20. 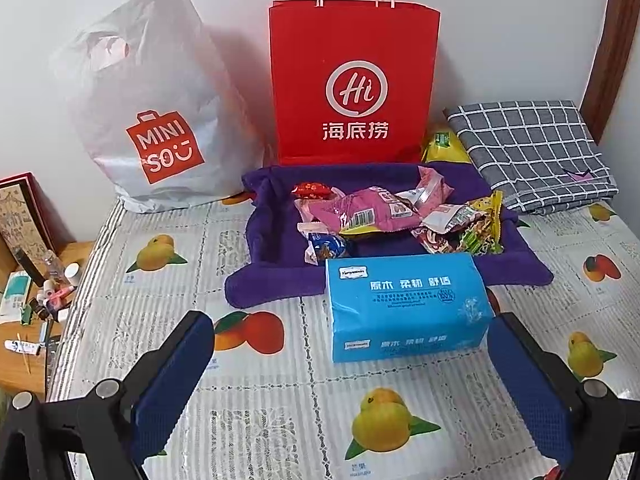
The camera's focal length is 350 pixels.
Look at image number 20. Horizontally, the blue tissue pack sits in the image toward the right.
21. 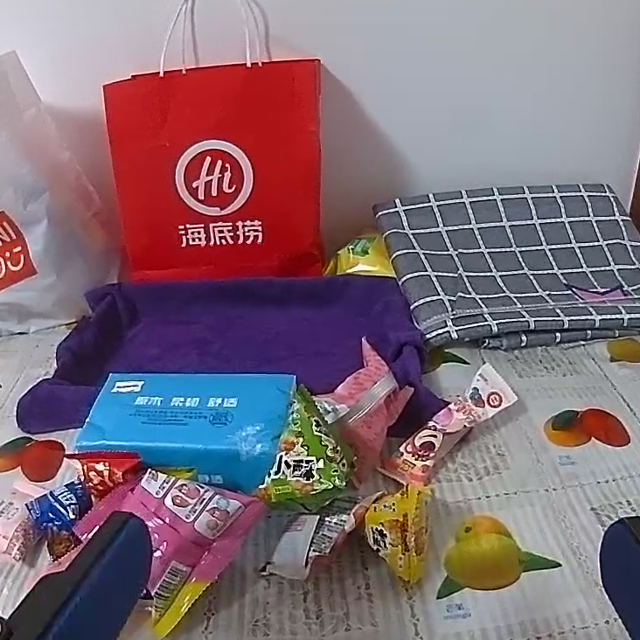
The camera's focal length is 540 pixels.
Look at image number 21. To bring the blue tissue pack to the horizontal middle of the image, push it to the right.
